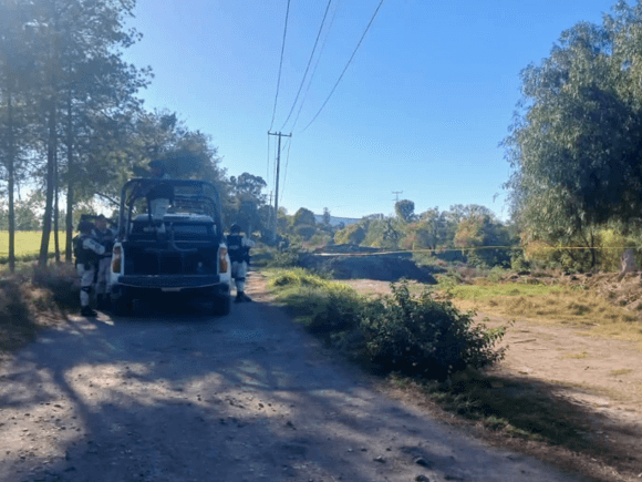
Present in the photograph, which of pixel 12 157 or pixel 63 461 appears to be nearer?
pixel 63 461

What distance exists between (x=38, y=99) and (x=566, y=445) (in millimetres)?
13972

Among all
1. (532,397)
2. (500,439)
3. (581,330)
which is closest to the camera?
(500,439)

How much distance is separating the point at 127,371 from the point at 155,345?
1.88 meters

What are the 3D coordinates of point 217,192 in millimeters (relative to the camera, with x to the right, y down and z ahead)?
(-2127, -1008, 13591)

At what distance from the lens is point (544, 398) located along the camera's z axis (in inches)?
261

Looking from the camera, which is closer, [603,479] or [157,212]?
[603,479]

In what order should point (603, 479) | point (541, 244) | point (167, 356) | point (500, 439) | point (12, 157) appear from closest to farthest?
point (603, 479) → point (500, 439) → point (167, 356) → point (12, 157) → point (541, 244)

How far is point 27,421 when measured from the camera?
225 inches

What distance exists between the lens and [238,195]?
5926 centimetres

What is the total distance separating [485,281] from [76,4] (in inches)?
664

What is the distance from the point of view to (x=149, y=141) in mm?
21322

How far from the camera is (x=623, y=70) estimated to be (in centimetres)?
1695

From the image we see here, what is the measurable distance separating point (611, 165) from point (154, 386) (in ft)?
46.0

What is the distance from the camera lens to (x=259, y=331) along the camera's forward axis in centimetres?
1104

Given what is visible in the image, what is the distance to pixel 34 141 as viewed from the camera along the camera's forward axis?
1695 cm

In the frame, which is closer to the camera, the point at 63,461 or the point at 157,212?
the point at 63,461

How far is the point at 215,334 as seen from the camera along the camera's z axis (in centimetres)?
1073

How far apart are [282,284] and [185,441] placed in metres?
14.8

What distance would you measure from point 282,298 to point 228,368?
317 inches

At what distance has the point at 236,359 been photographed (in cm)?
857

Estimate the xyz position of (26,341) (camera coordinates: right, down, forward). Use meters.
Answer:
(-4.15, 1.42, 9.49)

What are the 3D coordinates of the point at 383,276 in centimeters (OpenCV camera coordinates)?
(333, 188, 3421)
